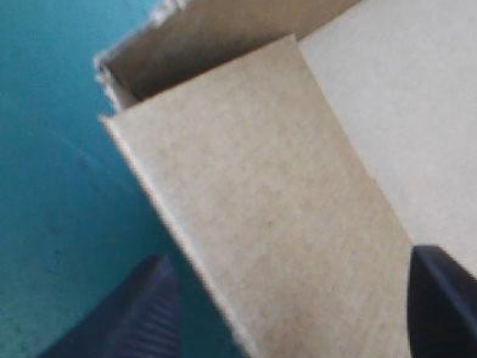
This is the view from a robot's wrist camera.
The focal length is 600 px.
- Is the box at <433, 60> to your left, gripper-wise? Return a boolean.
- false
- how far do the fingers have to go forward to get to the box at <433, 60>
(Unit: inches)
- ~5.5 inches
